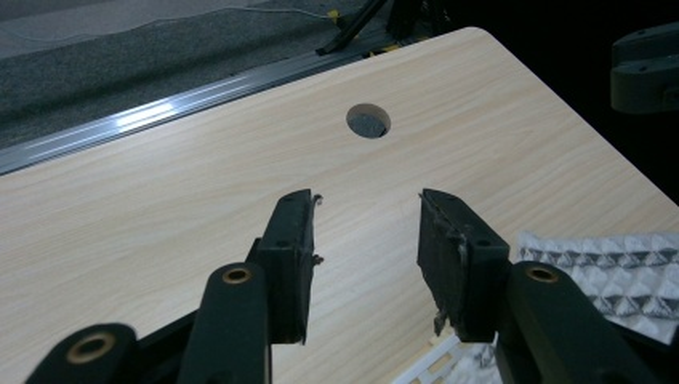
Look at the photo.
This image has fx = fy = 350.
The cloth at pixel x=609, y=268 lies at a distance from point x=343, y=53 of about 49 inches.
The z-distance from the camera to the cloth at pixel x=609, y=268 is 13 inches.
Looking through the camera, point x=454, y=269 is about 3 inches away.
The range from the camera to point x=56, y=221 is 11 inches.
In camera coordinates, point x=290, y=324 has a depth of 3 inches.
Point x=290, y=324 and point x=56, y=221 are 12 inches apart.
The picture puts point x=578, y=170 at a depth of 15 inches.
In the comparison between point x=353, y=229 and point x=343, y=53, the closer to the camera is point x=353, y=229.
